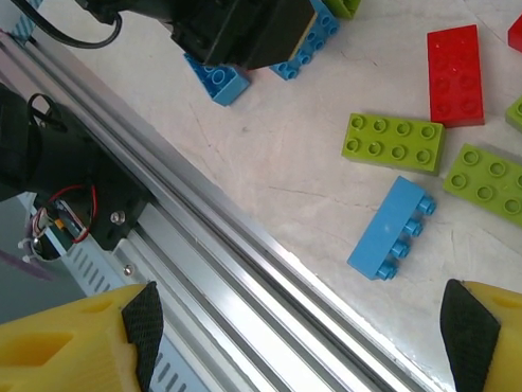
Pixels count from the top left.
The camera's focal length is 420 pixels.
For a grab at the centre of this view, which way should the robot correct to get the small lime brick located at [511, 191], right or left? right
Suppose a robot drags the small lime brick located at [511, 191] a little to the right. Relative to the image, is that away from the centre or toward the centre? away from the centre
